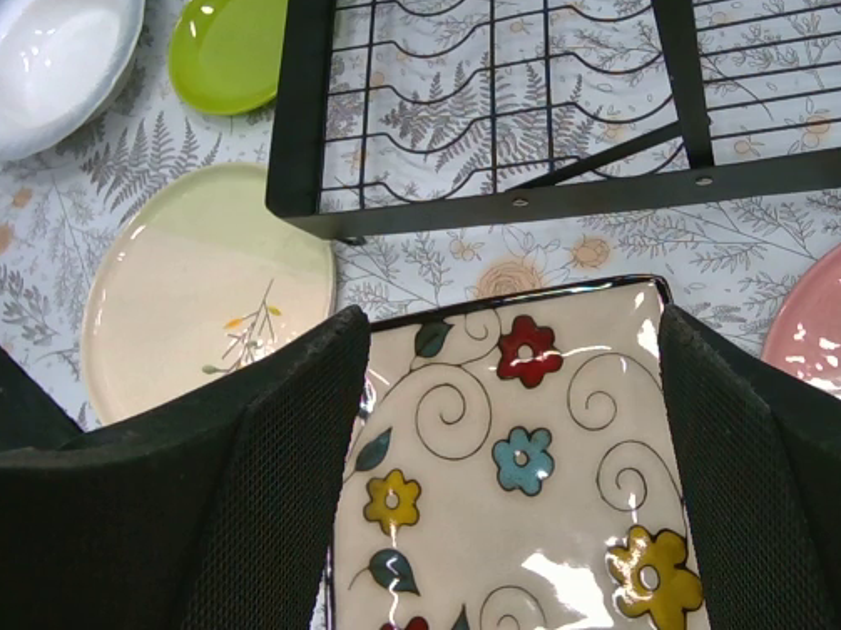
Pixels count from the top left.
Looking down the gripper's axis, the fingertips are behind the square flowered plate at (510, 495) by 3.8 cm.
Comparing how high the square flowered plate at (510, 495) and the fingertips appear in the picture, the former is lower.
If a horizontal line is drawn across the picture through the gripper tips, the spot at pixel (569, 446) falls below it.
